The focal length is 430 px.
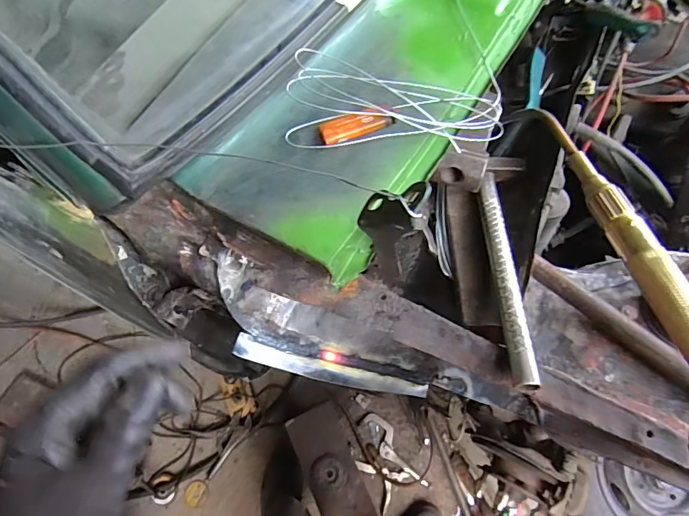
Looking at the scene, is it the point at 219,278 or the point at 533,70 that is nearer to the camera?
the point at 219,278

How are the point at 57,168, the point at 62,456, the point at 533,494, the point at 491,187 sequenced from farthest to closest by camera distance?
the point at 533,494, the point at 491,187, the point at 57,168, the point at 62,456

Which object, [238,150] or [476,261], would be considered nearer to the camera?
[238,150]

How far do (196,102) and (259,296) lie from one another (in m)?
0.22

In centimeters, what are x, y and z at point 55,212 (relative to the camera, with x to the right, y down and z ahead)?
(-28.9, -4.6, 43.1)

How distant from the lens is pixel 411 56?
0.45m

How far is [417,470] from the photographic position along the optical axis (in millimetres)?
1283

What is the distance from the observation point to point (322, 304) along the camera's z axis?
403 millimetres

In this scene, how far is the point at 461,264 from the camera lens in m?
0.45

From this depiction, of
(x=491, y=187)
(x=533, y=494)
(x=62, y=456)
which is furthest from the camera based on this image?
(x=533, y=494)

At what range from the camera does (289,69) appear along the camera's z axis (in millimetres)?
419

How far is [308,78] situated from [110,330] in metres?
1.31

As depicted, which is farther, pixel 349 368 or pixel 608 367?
pixel 349 368

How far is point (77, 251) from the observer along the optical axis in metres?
0.43

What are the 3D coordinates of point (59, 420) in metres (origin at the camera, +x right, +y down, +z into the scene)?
(-0.162, 0.092, 0.245)

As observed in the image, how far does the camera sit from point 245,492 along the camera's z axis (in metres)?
1.27

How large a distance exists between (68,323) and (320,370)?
1343mm

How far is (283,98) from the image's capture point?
16.46 inches

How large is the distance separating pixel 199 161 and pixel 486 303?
0.31m

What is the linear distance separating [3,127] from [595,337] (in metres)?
0.58

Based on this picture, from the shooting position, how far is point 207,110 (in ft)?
1.33

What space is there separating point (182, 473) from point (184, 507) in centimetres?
9.2

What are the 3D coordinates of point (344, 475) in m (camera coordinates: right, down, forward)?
(0.001, 0.531, 1.056)
